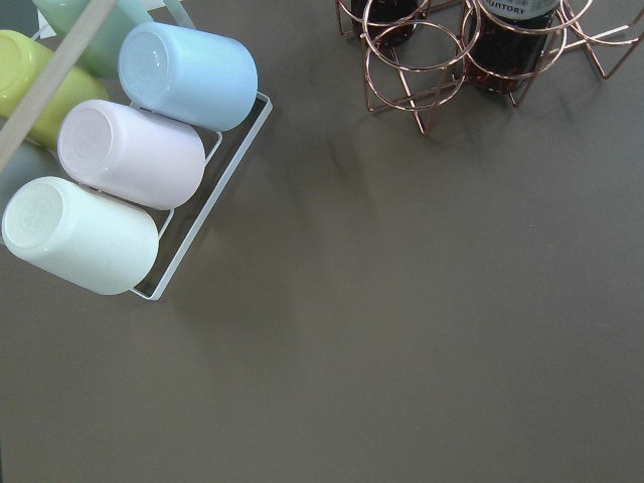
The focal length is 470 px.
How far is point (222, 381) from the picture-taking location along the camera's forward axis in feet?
1.390

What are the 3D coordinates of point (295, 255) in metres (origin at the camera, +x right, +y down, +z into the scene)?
(-0.026, 0.010, 0.441)

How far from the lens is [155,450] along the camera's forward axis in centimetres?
41.8

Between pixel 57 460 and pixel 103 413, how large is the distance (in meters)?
0.058

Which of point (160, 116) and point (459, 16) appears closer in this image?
point (160, 116)

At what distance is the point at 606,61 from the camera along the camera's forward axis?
0.444 meters

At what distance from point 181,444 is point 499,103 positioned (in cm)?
43.2

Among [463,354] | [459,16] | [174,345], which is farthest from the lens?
[459,16]

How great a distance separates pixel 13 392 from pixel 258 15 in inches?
17.81

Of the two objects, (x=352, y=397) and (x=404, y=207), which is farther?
(x=404, y=207)

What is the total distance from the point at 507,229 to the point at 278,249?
8.29 inches

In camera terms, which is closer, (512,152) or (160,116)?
(160,116)

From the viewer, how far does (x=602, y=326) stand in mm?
395

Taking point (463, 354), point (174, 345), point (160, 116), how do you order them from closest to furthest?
point (160, 116)
point (463, 354)
point (174, 345)

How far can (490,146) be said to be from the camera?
0.440 metres

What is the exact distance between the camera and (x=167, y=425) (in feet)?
1.382

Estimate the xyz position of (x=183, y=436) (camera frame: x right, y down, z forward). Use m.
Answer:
(-0.124, 0.171, 0.417)

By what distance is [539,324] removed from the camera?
1.317 feet

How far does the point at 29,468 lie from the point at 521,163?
0.534 meters

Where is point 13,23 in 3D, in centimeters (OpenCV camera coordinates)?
(-36.0, -25.7, 54.1)

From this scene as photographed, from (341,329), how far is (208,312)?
0.126 m

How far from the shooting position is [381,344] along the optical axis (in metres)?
0.414

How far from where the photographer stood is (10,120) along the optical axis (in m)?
0.304
